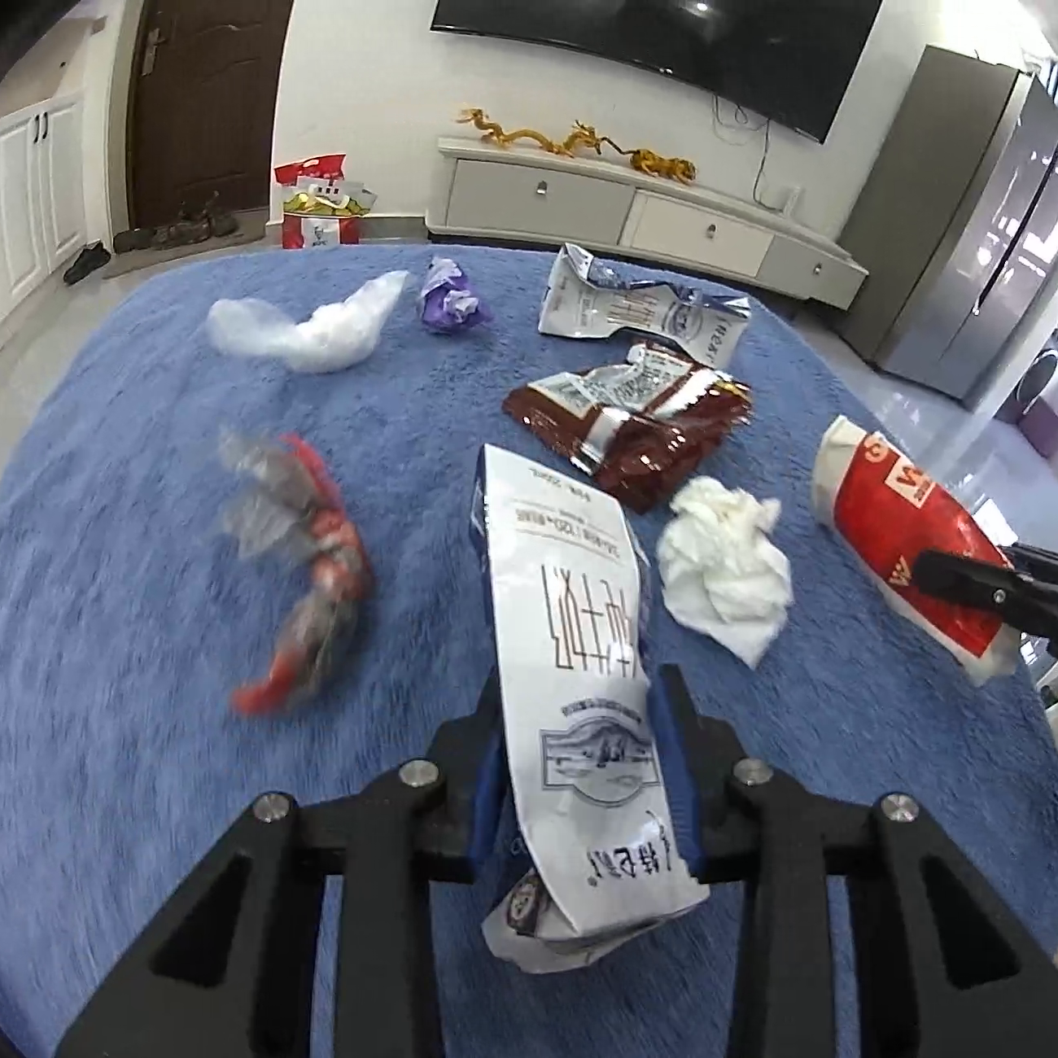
Q: How wide does the hand have to open to take the crumpled white tissue @ (724, 570)?
(A) 0.8 centimeters (B) 5.6 centimeters (C) 3.0 centimeters (D) 1.6 centimeters
A: B
Q: What's nearer the camera in this picture, the brown foil wrapper @ (643, 424) or the crumpled white tissue @ (724, 570)?
(A) the crumpled white tissue (B) the brown foil wrapper
A: A
Q: which is deeper the flattened white milk carton @ (561, 636) or the purple wad @ (452, 306)
(A) the flattened white milk carton (B) the purple wad
A: B
